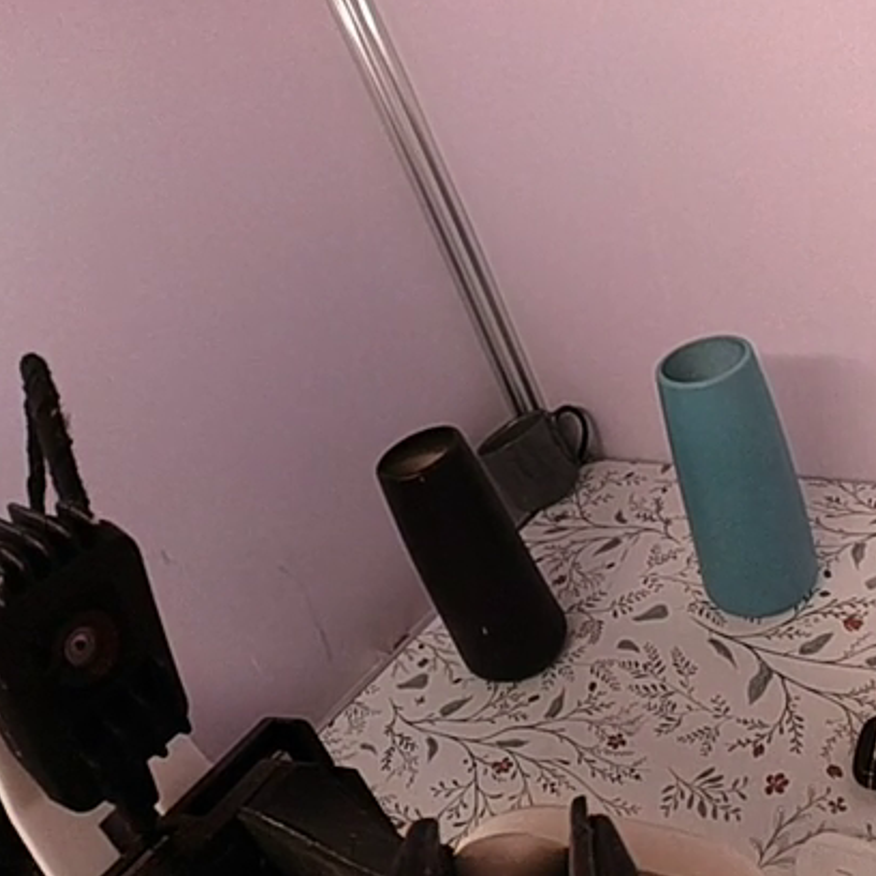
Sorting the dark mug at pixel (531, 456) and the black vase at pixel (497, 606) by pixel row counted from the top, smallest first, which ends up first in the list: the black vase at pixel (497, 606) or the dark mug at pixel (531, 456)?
the dark mug
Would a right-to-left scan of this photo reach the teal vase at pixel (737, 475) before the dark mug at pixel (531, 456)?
yes
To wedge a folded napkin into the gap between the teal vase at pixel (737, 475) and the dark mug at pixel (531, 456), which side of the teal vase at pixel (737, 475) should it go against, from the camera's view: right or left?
left
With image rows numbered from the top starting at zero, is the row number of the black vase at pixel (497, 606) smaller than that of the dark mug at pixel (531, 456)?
no
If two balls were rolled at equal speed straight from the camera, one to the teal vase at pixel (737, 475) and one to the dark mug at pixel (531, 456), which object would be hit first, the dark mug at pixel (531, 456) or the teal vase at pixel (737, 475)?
the teal vase
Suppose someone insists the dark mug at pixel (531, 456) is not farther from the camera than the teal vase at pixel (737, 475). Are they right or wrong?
wrong
